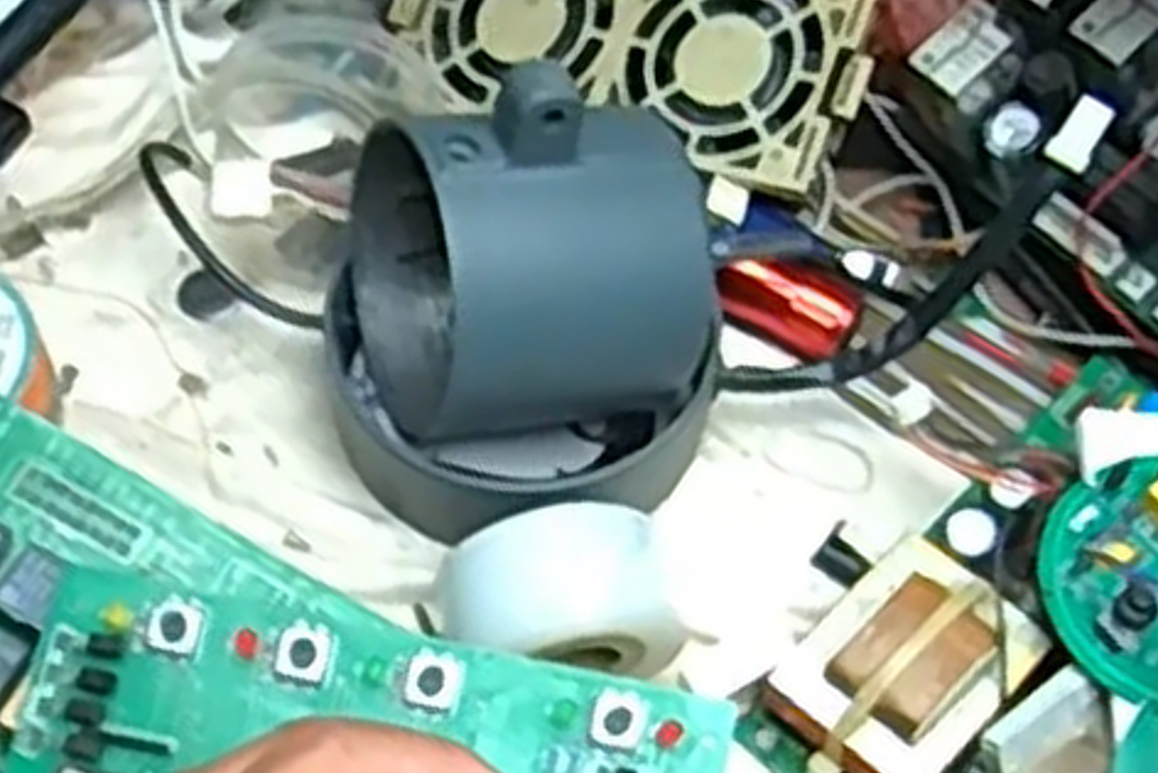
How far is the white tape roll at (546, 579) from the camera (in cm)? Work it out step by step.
Edges: (436, 582), (690, 631)
Actual span ≈ 6.7 cm
Apparent span = √((690 - 436)² + (631 - 582)²) = 259 px
Focal length ≈ 1750 px
Distance from the camera = focal length × actual span / apparent span = 1750 × 6.7 / 259 = 45.3 cm
